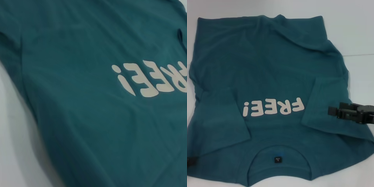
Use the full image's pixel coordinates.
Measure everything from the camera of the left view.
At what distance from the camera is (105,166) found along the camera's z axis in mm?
243

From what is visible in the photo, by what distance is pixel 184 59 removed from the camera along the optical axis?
1.588ft

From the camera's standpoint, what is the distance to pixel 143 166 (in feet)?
0.884

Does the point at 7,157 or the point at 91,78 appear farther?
the point at 91,78

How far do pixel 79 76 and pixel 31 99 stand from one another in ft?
0.240

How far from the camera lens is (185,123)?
354mm

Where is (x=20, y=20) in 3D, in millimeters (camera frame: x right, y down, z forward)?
(-80, -79, 320)

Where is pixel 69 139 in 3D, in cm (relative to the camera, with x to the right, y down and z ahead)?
(-1.8, 3.6, 22.8)

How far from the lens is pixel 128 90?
33.9cm

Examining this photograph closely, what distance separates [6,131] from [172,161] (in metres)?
0.168

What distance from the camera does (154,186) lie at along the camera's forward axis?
0.860 ft

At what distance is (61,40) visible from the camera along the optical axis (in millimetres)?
336

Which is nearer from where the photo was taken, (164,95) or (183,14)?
(164,95)

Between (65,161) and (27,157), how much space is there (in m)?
0.029

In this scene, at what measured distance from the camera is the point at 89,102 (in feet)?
0.936

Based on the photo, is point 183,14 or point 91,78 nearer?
point 91,78

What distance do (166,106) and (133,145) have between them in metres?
0.101

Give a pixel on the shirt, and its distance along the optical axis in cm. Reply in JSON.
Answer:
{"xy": [89, 125], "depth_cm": 26.1}
